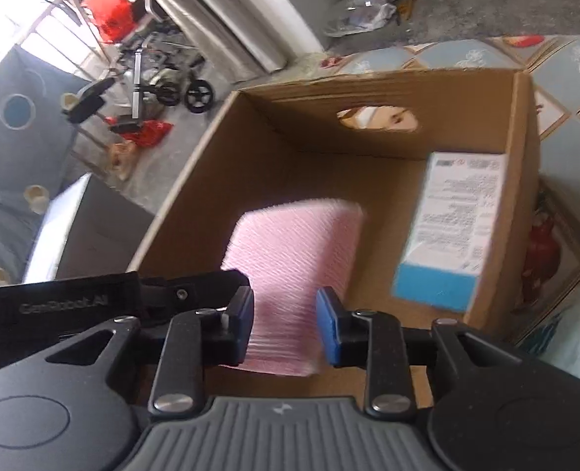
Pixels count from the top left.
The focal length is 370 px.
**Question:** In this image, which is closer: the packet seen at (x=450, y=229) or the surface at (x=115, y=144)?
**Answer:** The packet seen at (x=450, y=229)

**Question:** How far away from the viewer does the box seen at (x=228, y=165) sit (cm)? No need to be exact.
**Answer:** 39 centimeters

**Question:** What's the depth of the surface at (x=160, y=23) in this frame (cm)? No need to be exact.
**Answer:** 141 centimeters

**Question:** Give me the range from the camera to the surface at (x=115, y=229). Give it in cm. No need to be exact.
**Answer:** 119 centimeters

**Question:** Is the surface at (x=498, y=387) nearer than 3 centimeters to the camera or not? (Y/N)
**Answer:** N

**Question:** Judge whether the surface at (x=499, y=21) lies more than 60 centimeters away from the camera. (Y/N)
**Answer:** Y

